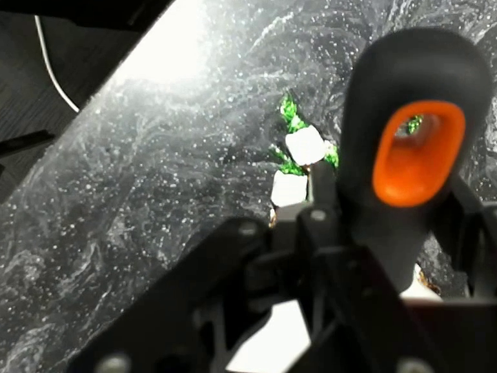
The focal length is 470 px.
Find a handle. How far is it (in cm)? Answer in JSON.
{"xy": [422, 68], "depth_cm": 11.2}
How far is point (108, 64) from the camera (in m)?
1.33
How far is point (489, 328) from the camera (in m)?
0.09
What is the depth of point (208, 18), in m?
0.29
